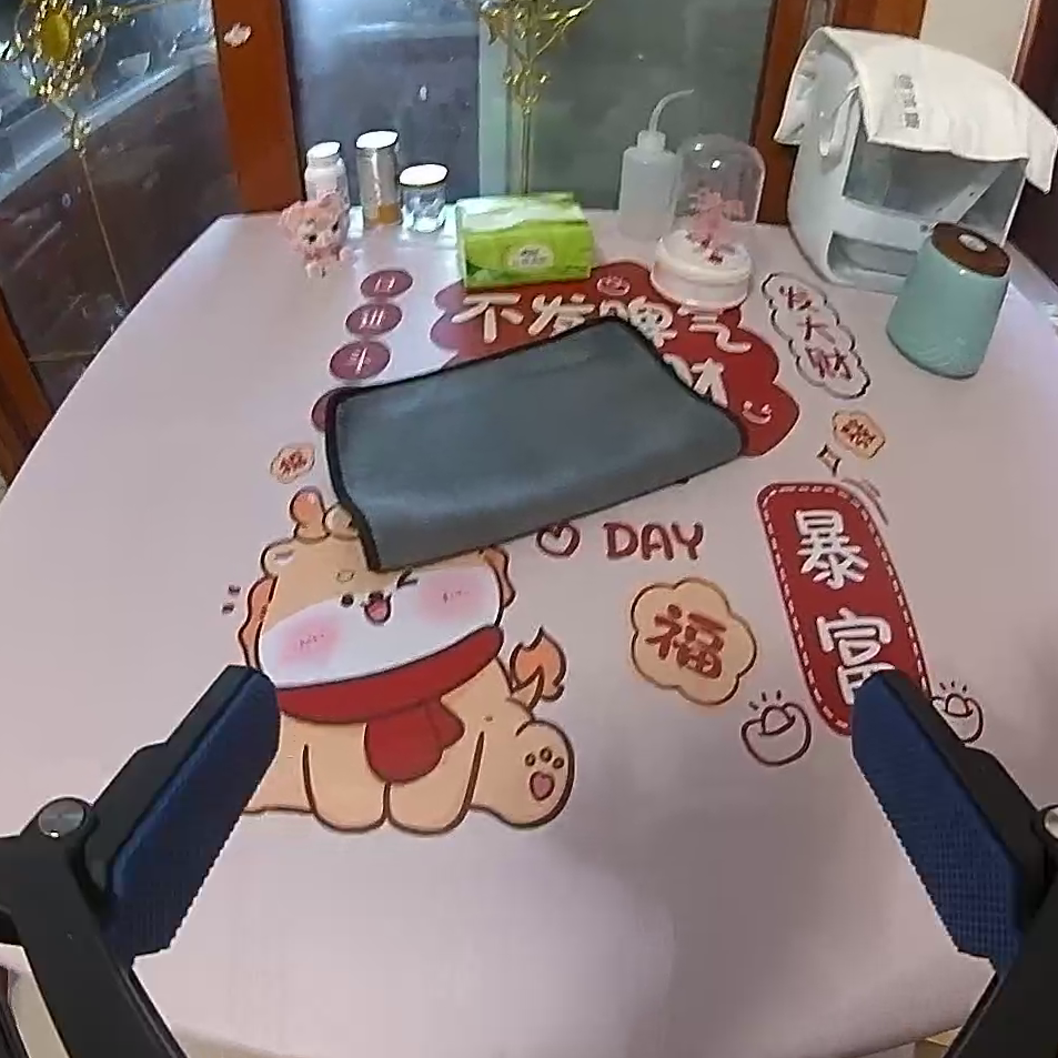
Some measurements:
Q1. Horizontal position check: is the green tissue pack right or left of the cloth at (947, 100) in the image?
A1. left

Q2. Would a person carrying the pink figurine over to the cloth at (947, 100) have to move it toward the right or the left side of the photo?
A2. right

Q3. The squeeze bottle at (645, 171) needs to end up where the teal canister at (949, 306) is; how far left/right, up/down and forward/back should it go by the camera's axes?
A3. right: 11.2 in, down: 7.2 in, back: 5.8 in

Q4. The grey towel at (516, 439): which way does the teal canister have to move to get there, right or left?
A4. left

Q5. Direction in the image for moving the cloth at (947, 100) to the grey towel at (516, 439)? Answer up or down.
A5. down

